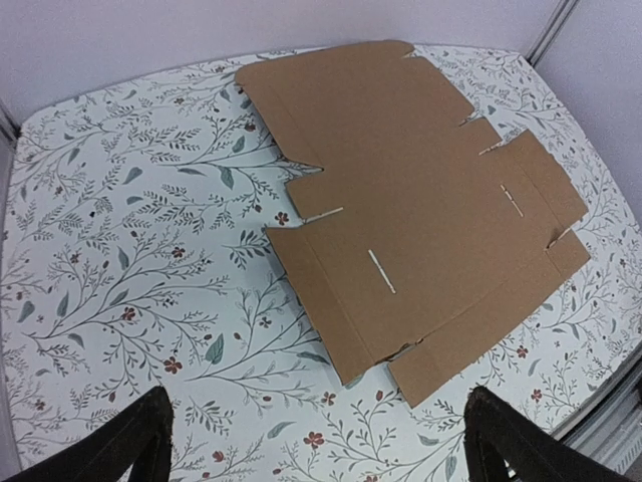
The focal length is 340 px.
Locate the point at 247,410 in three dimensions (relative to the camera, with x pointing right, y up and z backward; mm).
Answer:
(-71, -175, -309)

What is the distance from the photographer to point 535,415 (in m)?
0.333

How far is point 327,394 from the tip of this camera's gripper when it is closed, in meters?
0.258

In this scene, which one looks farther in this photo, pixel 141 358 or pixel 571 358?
pixel 571 358

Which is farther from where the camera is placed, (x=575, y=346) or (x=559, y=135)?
(x=559, y=135)

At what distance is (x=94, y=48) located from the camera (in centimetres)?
39.8

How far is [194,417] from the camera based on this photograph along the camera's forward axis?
0.297 metres

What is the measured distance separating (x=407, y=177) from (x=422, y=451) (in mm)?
346

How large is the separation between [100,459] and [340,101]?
0.521m

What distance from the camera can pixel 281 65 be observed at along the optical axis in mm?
518

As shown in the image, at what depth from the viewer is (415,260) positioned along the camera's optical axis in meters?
0.402

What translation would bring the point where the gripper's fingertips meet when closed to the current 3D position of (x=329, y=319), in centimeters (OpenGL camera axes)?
(1.1, -3.1, -24.2)

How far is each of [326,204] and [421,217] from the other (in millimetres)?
126

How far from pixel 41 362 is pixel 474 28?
3.109 ft

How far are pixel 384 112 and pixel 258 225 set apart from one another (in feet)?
0.889

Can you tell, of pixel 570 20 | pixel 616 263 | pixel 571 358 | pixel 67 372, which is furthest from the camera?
pixel 570 20

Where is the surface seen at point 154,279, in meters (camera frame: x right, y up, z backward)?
(-0.182, -0.049, -0.352)

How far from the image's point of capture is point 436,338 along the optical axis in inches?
14.31

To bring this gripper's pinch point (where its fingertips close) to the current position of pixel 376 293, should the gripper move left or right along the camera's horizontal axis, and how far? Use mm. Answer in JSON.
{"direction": "right", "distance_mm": 66}

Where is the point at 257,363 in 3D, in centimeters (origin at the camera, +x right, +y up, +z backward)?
(-6.2, -13.0, -33.0)

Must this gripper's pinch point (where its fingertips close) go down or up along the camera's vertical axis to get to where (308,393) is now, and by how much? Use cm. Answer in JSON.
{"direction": "down", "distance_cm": 10.7}

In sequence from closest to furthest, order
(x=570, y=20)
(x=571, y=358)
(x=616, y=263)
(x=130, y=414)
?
(x=130, y=414), (x=571, y=358), (x=616, y=263), (x=570, y=20)

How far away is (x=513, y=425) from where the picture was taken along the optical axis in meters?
0.067

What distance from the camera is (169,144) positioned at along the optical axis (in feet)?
1.410

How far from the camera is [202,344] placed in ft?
1.084

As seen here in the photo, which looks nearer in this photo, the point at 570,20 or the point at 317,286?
the point at 317,286

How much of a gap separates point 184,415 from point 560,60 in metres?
1.039
